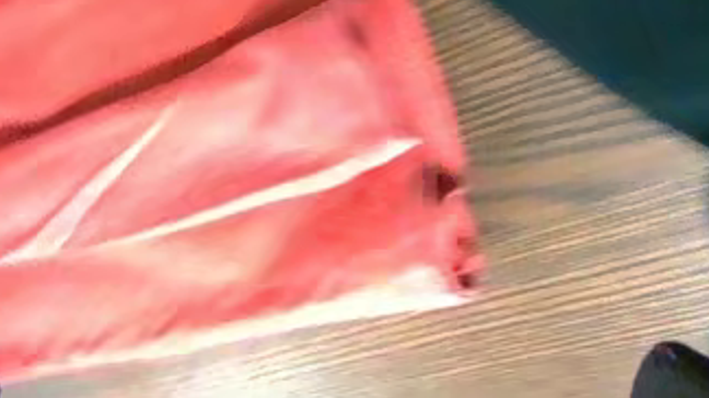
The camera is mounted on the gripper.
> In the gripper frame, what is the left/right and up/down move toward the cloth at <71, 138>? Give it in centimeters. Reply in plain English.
In the end effector's frame, pointing the fingers straight at the cloth at <71, 138> calls for a shift of 9cm to the left and 4cm down.
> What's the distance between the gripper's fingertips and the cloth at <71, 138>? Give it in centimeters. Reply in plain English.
The separation between the fingertips and the cloth at <71, 138> measures 18cm.
